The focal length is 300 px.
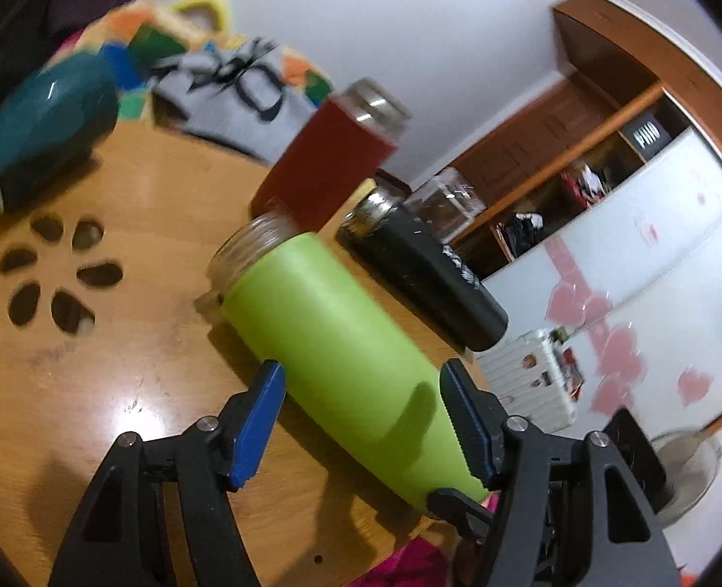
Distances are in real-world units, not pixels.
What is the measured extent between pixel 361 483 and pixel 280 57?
656 mm

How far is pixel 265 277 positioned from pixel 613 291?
58.61 inches

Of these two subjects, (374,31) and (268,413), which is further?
(374,31)

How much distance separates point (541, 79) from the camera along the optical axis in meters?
1.681

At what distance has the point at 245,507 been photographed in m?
0.100

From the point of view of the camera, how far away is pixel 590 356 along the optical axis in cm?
104.1

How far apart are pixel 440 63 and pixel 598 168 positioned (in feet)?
4.022

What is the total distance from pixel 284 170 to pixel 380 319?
12.5 cm

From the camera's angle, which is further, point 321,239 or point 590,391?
point 590,391

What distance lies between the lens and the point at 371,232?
0.856ft

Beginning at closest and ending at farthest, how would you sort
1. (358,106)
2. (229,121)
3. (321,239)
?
(358,106) < (321,239) < (229,121)

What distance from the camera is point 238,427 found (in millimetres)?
76

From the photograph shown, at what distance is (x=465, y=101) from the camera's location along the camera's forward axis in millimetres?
1856

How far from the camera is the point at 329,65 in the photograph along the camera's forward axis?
1.373 m

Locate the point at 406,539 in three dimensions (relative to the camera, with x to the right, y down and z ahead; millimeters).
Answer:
(27, 152, 137)

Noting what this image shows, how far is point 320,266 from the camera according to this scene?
130 mm

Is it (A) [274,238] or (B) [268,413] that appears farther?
(A) [274,238]

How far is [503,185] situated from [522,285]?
1093 mm

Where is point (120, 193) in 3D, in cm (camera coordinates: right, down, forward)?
(-15.2, -6.2, 13.5)

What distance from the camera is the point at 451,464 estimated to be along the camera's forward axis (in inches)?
4.74

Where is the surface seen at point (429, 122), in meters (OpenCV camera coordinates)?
(0.528, -1.313, 1.992)

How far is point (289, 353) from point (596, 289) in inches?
57.66

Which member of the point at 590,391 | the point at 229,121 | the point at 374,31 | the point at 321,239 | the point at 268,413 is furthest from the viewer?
the point at 374,31
